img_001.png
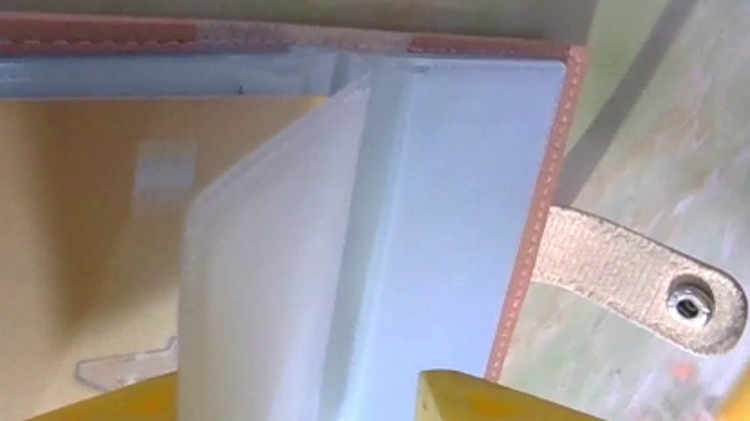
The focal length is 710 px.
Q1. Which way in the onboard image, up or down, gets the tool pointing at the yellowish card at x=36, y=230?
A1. up

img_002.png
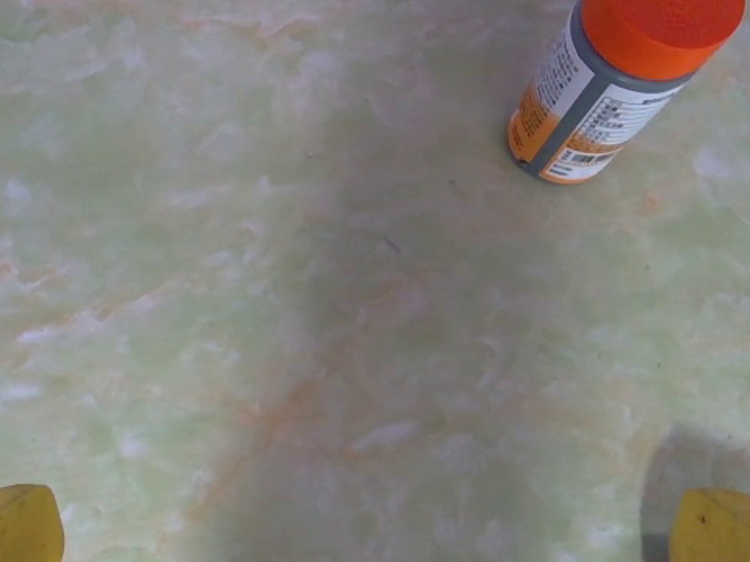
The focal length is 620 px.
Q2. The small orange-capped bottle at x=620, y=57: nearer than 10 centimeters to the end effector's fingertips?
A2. no

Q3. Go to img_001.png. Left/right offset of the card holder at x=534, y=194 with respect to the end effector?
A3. right by 4.7 centimeters

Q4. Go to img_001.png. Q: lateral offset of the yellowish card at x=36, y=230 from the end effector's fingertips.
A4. left by 3.2 centimeters

